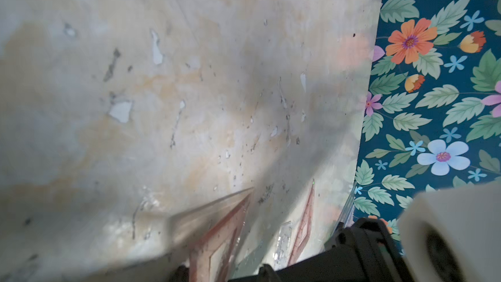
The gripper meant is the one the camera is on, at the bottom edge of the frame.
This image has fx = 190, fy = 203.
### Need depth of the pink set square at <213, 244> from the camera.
111 mm

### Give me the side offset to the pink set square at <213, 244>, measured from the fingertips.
Left: 7 mm

